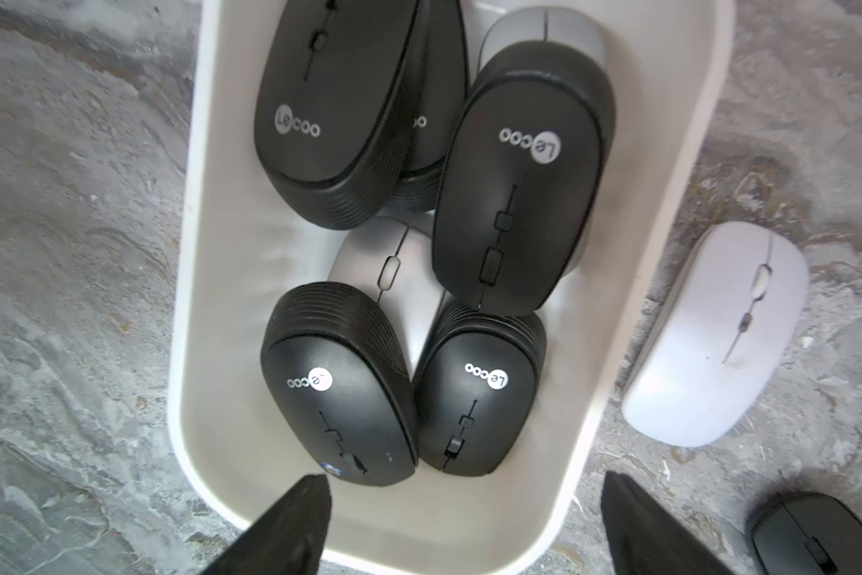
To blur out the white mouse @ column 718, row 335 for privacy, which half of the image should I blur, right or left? Right
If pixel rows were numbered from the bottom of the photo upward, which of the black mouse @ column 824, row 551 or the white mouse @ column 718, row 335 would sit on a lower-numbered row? The black mouse
